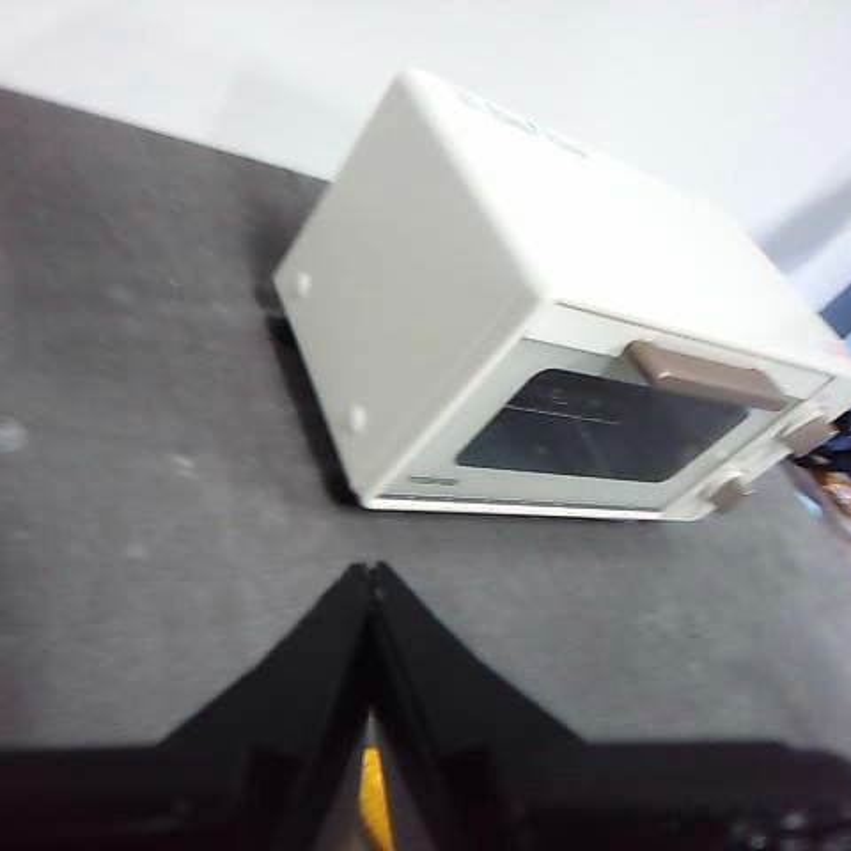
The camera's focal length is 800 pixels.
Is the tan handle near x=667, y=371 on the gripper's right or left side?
right
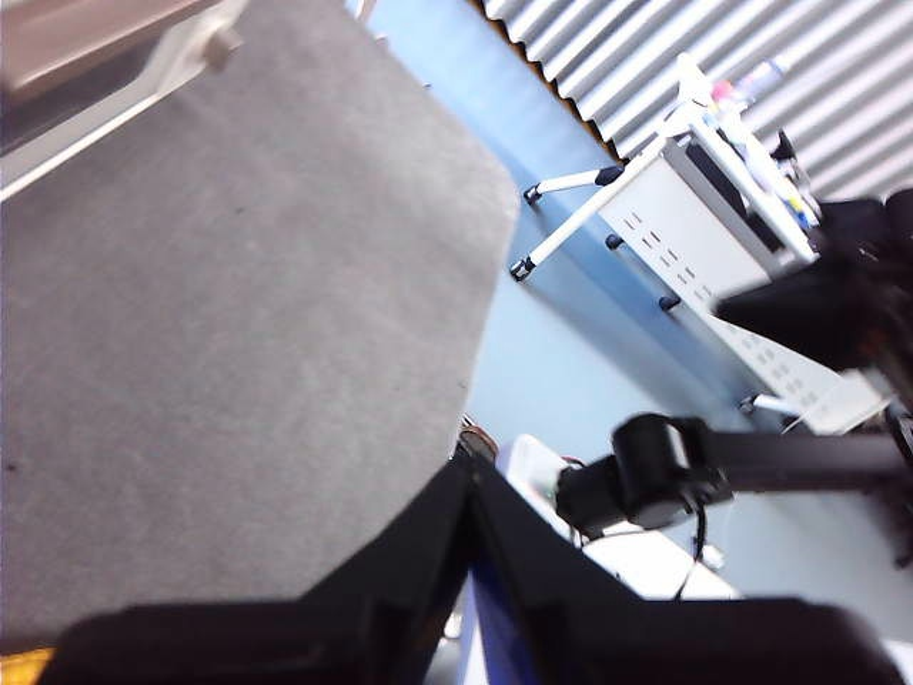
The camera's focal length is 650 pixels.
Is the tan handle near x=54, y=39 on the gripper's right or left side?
left
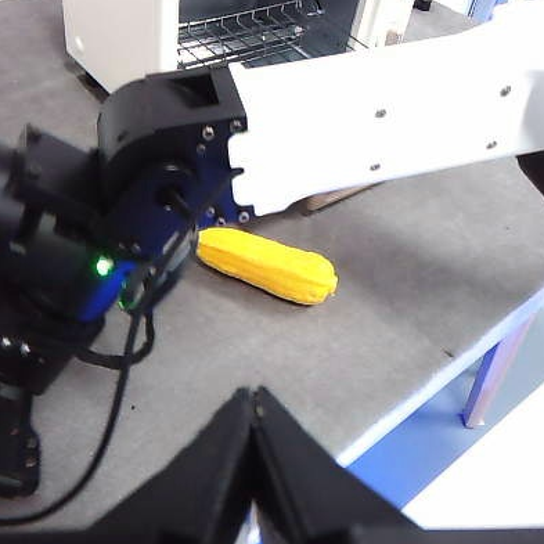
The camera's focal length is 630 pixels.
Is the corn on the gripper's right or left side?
right
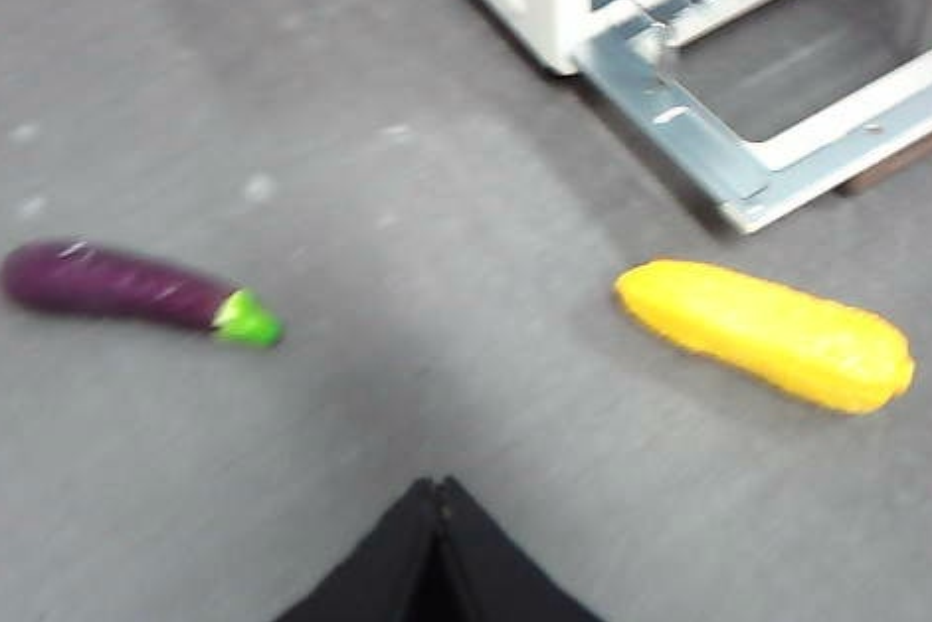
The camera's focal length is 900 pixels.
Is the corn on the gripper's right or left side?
right
